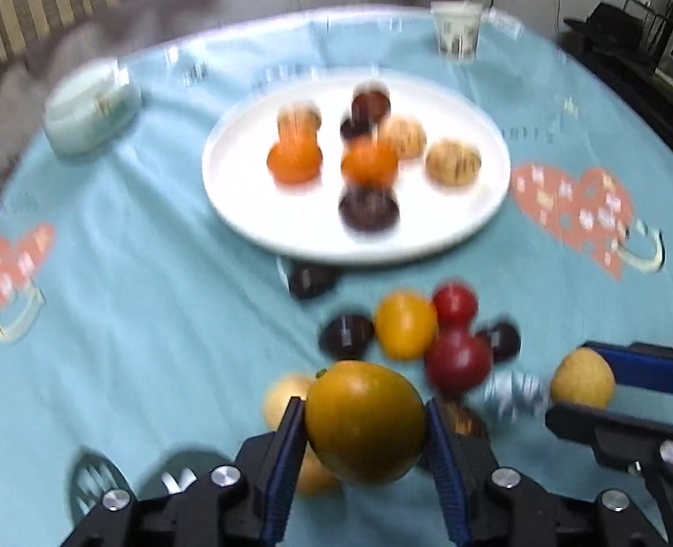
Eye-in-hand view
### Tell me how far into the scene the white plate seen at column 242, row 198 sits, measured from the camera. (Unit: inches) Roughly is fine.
11

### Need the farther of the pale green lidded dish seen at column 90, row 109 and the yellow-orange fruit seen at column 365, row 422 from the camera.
pale green lidded dish

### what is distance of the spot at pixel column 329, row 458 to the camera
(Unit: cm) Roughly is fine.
10

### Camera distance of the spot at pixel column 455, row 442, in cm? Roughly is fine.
9

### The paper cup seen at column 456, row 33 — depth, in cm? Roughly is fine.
42

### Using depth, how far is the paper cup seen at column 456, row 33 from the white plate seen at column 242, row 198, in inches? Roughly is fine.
15

